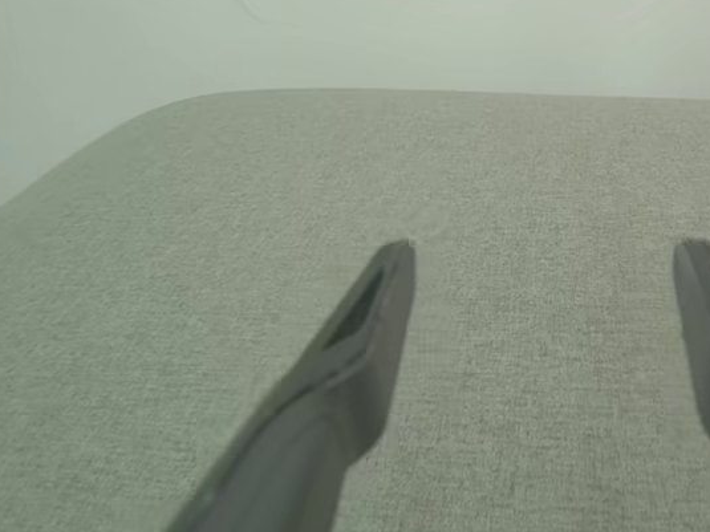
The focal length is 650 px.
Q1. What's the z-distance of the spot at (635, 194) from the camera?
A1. 31.2 centimetres.

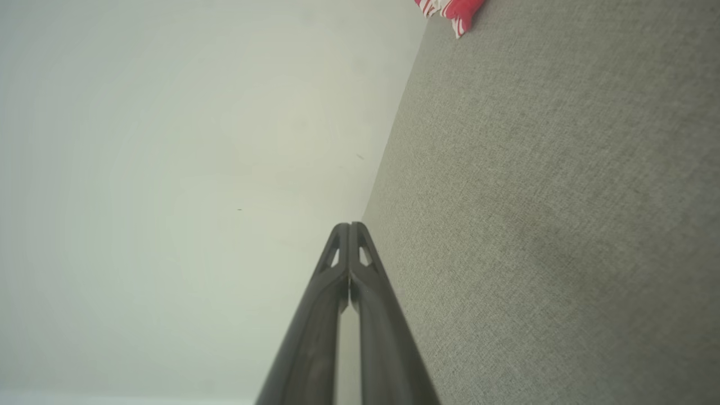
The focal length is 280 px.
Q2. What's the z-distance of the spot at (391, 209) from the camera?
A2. 38.6 centimetres.

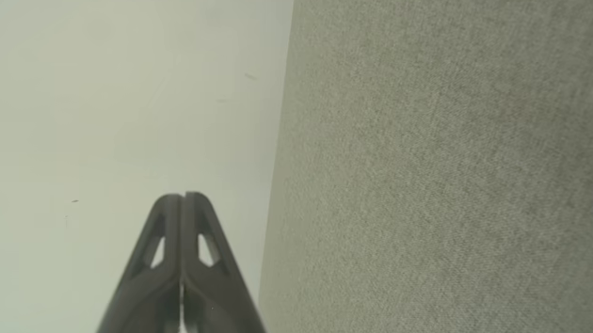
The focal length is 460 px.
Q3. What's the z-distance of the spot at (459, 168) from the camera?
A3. 21.0 centimetres.

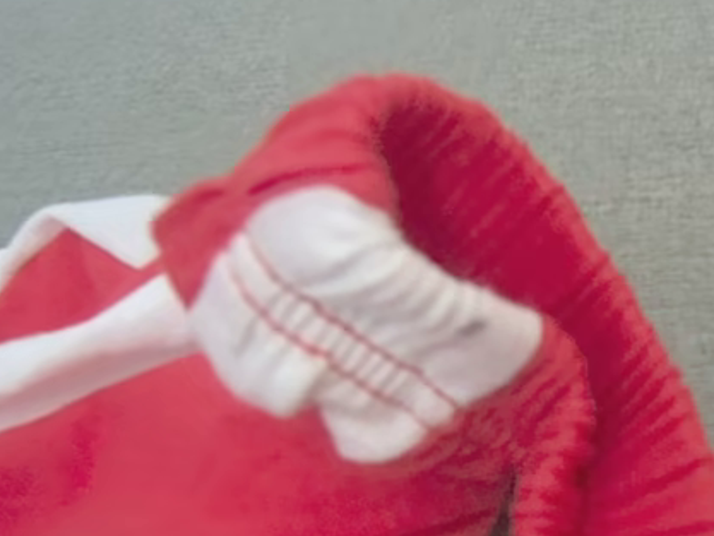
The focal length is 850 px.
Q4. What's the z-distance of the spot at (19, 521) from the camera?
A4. 15.6 centimetres.

